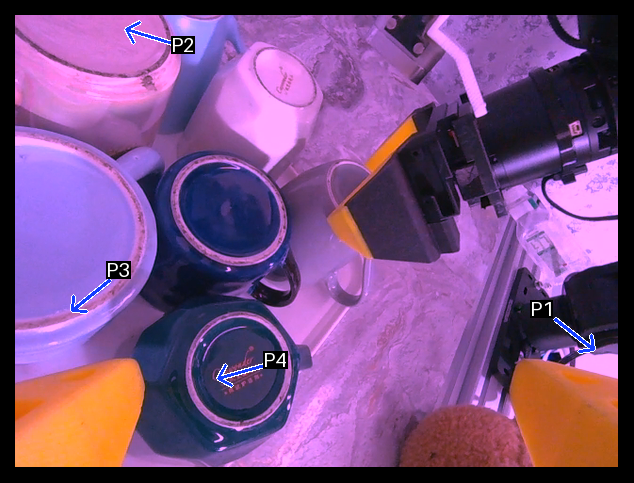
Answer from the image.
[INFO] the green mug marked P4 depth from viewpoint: 14.7cm
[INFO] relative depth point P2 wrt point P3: 2.9cm
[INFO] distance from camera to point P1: 40.5cm
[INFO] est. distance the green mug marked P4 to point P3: 6.7cm
